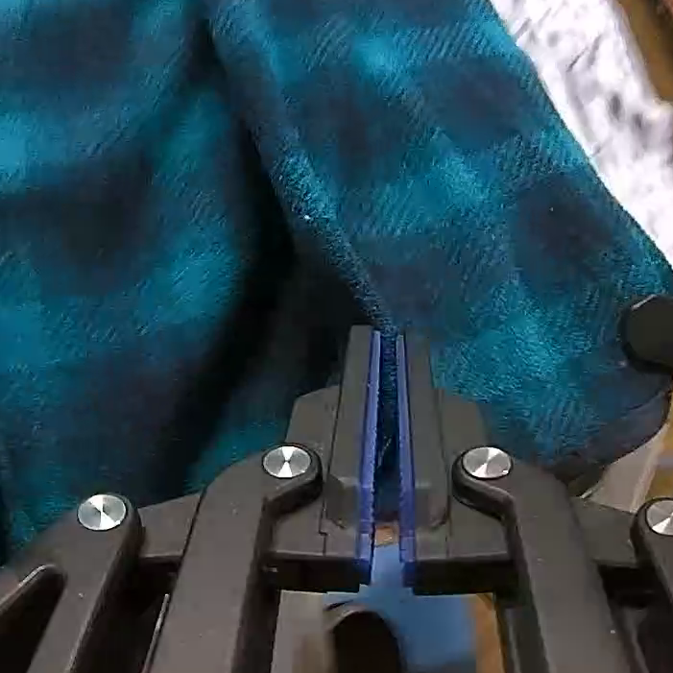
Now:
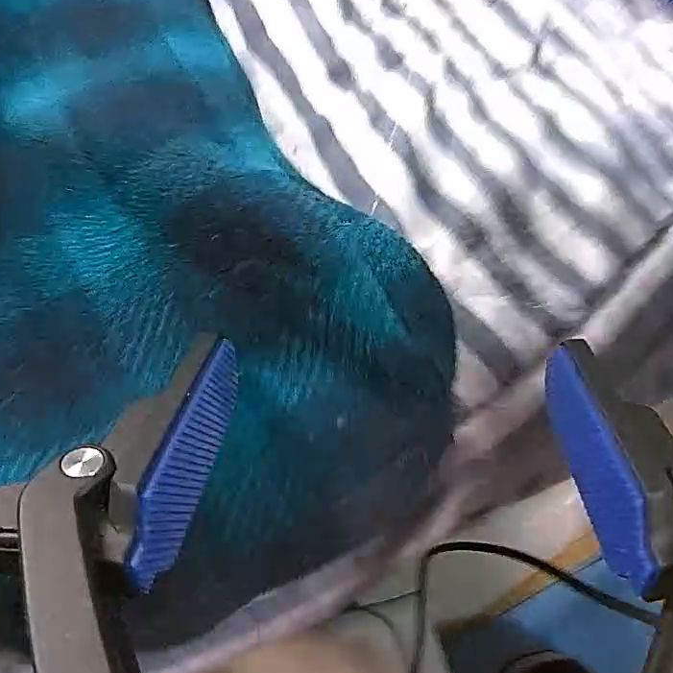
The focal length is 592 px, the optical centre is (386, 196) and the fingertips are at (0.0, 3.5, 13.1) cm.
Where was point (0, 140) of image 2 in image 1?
[362, 89]
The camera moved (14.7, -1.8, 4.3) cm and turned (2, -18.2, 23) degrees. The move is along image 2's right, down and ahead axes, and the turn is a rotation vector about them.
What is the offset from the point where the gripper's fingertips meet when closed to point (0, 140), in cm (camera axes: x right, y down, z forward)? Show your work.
In image 1: (362, 89)
Lens distortion: too large to triangulate
Depth by eye ~ 15.3 cm
Right of the camera ~ -11.9 cm
Down from the camera ~ -1.7 cm
From the fingertips = (right, down, depth) - fingertips = (-11.9, -1.7, 15.3) - (0.0, 3.5, 13.1) = (-11.9, -5.2, 2.2) cm
Between the fingers? no
